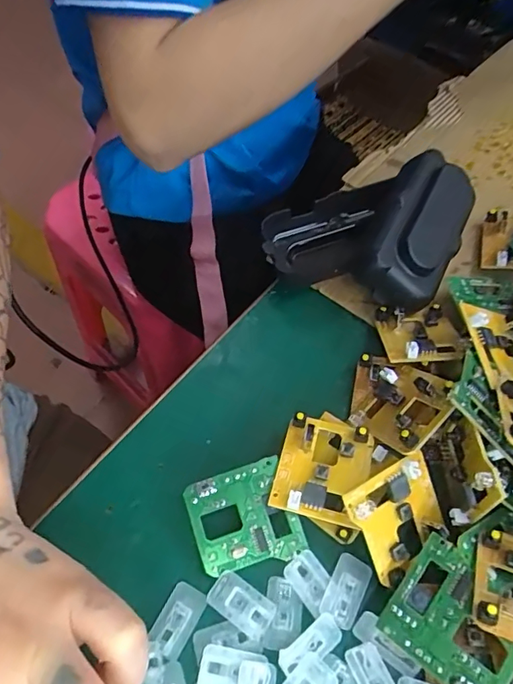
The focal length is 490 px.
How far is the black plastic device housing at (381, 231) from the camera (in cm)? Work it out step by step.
Edges: (277, 271), (474, 191)
Physical size ≈ 12.7 cm
Apparent size = √((474 − 277)² + (271 − 191)²) = 213 px
Depth = focal length × physical size / apparent size = 490 × 12.7 / 213 = 29.2 cm
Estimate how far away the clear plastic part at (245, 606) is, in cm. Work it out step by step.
Edges: (213, 585), (268, 628)
Physical size ≈ 3.0 cm
Apparent size = √((268 − 213)² + (628 − 585)²) = 70 px
Depth = focal length × physical size / apparent size = 490 × 3.0 / 70 = 21.0 cm
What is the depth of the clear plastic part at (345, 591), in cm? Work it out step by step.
Edges: (364, 563), (338, 626)
Physical size ≈ 2.9 cm
Apparent size = √((364 − 338)² + (626 − 563)²) = 68 px
Depth = focal length × physical size / apparent size = 490 × 2.9 / 68 = 20.9 cm
